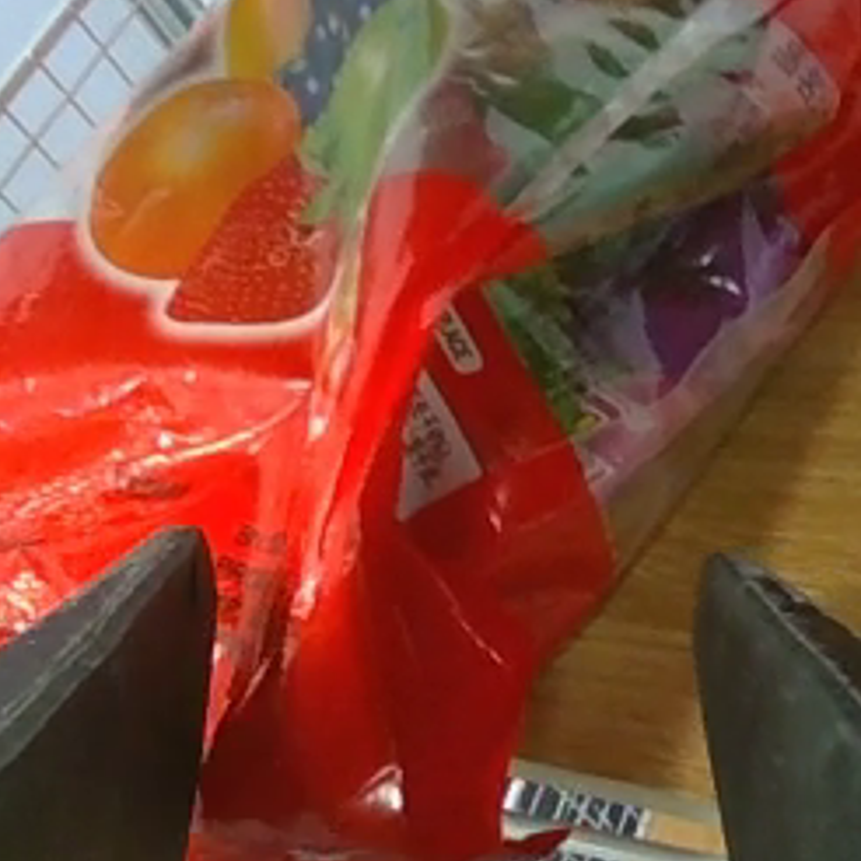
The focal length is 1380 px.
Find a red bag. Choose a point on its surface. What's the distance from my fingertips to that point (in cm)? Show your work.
Where the fingertips would meet: at (438, 579), depth ≈ 14.9 cm
Red bag: at (414, 281), depth ≈ 13.4 cm
Ahead = object depth − fingertip depth = 13.4 − 14.9 = -1.5 cm
Right of the fingertips ≈ -0.2 cm
Down from the fingertips ≈ -3.1 cm
Total distance = √(ahead² + right² + down²) = √((-1.5)² + (-0.2)² + (-3.1)²) = 3.4 cm
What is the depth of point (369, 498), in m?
0.129
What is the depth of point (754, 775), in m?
0.122
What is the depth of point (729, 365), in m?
0.180
